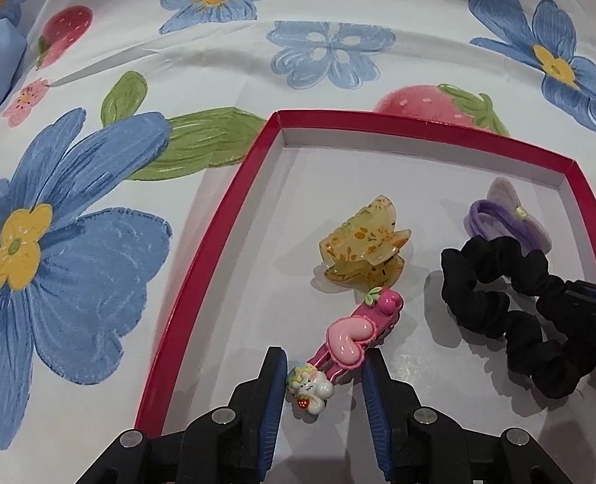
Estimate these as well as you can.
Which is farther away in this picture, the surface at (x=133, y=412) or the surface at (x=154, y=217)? the surface at (x=154, y=217)
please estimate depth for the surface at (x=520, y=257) 0.116 meters
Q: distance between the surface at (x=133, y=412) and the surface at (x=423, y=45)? 0.344 meters
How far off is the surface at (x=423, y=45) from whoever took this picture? 0.235 meters
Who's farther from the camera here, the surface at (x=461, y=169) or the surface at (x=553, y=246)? the surface at (x=461, y=169)
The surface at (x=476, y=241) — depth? 0.121 meters
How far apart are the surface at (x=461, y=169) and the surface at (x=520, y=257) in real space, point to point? 0.082 meters
